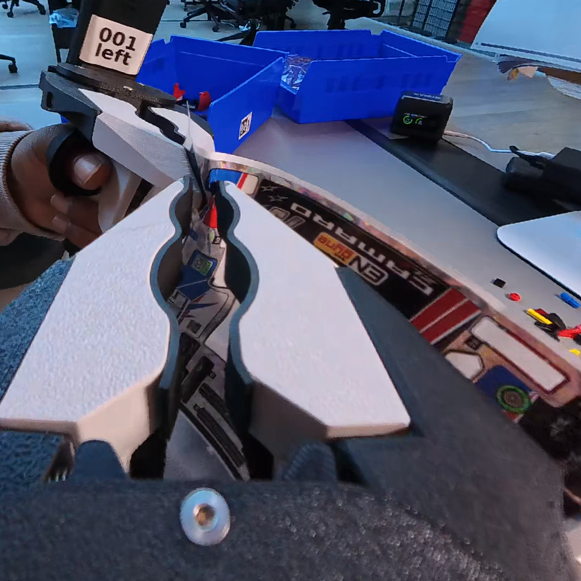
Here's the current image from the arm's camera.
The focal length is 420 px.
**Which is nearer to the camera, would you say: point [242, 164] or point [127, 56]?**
point [242, 164]

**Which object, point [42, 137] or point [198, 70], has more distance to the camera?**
point [198, 70]

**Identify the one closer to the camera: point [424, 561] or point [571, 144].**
point [424, 561]

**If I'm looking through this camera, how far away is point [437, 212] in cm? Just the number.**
51.6

